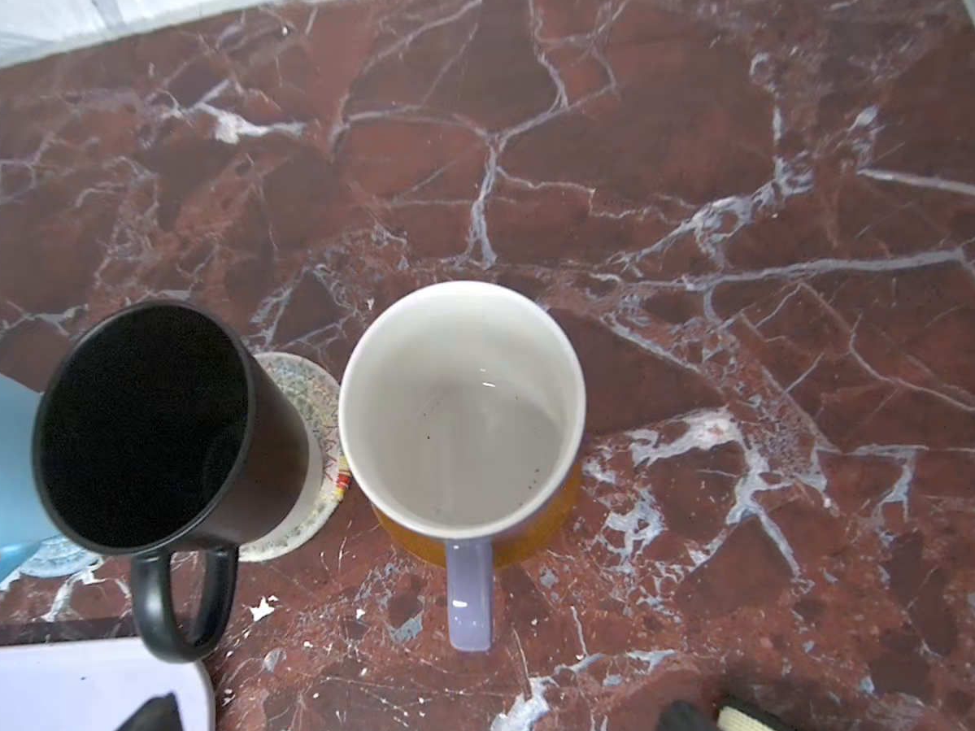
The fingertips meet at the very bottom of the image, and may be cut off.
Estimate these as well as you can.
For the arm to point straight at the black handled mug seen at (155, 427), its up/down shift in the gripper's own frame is 0.03 meters down.
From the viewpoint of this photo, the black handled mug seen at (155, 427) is 0.26 meters away.
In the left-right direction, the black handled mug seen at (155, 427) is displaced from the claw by 0.11 meters to the left.
